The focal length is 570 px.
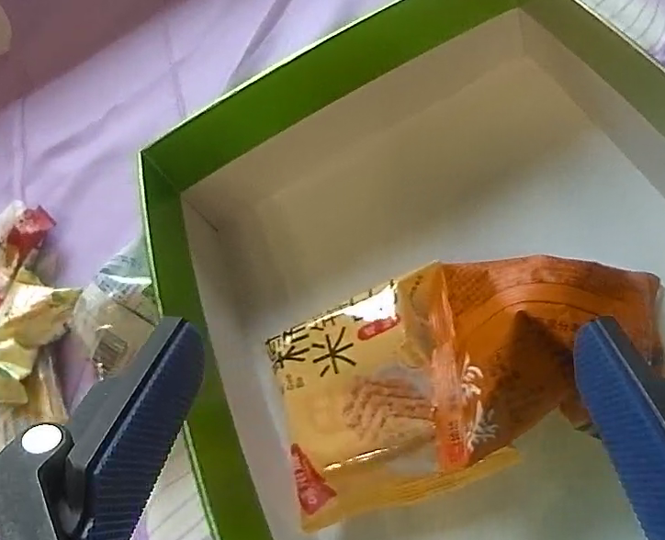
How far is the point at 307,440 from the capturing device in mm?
200

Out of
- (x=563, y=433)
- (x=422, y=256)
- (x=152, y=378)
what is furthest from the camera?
(x=422, y=256)

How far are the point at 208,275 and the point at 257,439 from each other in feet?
0.27

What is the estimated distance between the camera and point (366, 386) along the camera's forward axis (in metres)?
0.20

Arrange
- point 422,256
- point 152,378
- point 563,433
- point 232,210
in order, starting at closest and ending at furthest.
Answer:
point 152,378 → point 563,433 → point 422,256 → point 232,210

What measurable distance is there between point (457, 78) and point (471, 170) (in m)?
0.05

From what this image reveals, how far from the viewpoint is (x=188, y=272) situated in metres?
0.24

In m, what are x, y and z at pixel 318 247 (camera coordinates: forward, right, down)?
(0.274, -0.007, -0.011)

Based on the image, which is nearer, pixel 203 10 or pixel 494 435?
pixel 494 435

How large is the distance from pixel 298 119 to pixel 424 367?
0.14 meters

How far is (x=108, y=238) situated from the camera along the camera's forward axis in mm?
338

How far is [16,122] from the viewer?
462 millimetres

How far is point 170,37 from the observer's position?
421 mm

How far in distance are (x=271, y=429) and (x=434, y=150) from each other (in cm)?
15.3

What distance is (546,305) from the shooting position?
0.16 meters

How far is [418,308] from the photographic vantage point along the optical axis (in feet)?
0.70

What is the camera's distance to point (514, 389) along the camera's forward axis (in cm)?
16.1

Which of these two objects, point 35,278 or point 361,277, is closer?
point 361,277

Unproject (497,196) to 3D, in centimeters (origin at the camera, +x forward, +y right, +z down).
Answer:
(24.8, 7.5, -3.3)

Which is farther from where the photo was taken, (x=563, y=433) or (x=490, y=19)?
(x=490, y=19)

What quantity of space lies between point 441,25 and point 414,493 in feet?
0.68

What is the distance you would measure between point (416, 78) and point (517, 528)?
0.21 meters

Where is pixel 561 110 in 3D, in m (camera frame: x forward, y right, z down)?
(0.255, 0.113, -0.076)
